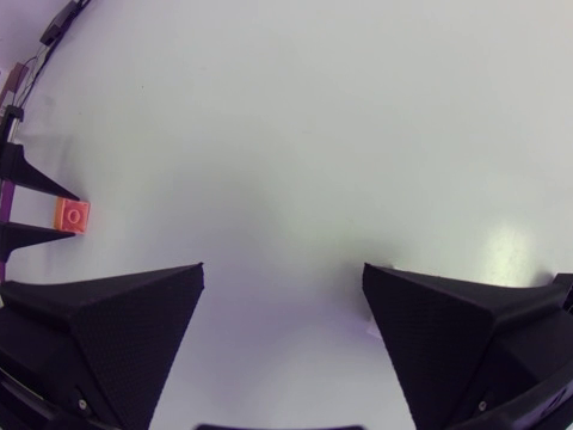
Quick check: how far is the surface at column 205, row 215 from the surface at column 271, row 116, in centimeters?
7.5
What is the depth value of the surface at column 490, row 109, in centimeters?
11.6
How far does the surface at column 176, row 73 lie from the point of view of this shot, in centimeters?
20.3
What distance is the surface at column 364, row 34 from the camera at, in centimeters?
14.9
From where this photo was taken, how far away is the surface at column 271, row 116, in centimeters?
16.2
